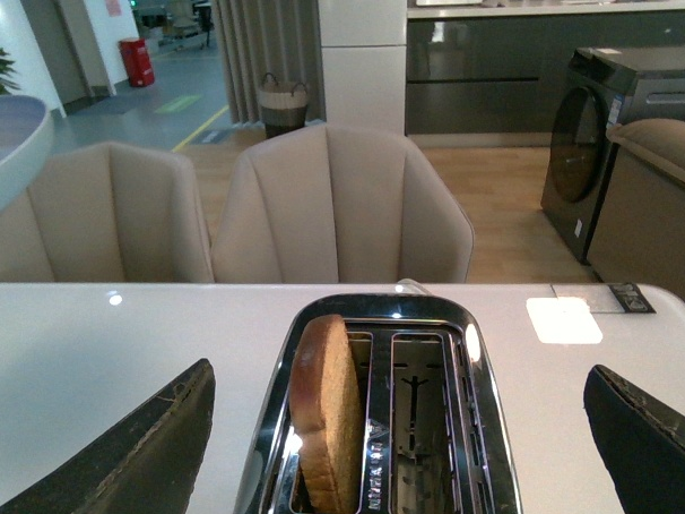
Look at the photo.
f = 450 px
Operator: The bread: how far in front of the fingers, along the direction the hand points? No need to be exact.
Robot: 100 millimeters.
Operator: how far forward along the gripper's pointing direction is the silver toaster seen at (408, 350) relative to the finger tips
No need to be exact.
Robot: 191 millimeters.
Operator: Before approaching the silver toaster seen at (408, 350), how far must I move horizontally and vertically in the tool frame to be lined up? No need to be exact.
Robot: Right 27 millimeters and down 148 millimeters.
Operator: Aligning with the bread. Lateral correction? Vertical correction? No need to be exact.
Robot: Left 28 millimeters and down 112 millimeters.
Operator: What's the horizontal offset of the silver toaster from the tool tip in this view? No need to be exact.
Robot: Right 27 millimeters.
